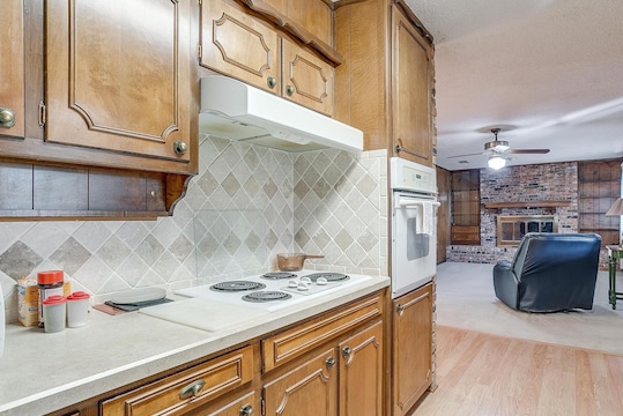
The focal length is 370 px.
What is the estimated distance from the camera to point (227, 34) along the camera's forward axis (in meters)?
1.45

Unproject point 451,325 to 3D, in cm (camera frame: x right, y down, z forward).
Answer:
(150, 126, 397)

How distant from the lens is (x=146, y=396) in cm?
88

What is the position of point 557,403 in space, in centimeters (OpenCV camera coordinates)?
(159, 126, 238)

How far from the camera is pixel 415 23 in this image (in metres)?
2.22

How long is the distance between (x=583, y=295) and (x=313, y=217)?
400 centimetres

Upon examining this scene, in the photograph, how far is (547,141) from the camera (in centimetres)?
601

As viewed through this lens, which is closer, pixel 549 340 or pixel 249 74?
pixel 249 74

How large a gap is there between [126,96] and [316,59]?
109 centimetres

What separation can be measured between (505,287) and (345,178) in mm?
3609

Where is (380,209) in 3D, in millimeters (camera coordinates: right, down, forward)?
(369, 9, 1966)

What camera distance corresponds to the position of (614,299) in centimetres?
461

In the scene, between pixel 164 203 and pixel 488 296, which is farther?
pixel 488 296

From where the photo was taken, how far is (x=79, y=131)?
1028 mm

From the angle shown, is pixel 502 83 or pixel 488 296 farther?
pixel 488 296

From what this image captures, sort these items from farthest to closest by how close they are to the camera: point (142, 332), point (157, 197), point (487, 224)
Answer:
point (487, 224) → point (157, 197) → point (142, 332)

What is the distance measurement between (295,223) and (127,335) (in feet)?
4.45

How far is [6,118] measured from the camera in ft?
2.93

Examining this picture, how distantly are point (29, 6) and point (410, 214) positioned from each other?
183 centimetres

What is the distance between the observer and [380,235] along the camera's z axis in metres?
1.97

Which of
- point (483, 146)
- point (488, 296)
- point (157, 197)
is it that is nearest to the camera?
point (157, 197)

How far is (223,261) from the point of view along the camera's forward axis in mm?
1882

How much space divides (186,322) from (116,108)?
68 centimetres
